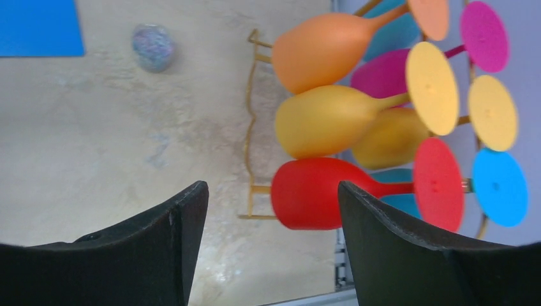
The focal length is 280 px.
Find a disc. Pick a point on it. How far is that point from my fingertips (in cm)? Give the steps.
Where the fingertips would meet: at (272, 185), depth: about 15.0 cm
Disc: at (498, 181), depth: about 25.5 cm
Forward = object depth - fingertip depth = 25.5 - 15.0 = 10.5 cm
Right of the fingertips: about 20.9 cm
Down from the fingertips: about 0.7 cm
Distance = sqrt(forward^2 + right^2 + down^2) = sqrt(10.5^2 + 20.9^2 + 0.7^2) = 23.4 cm
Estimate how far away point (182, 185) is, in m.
0.453
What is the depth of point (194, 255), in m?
0.123
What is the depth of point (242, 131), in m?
0.510
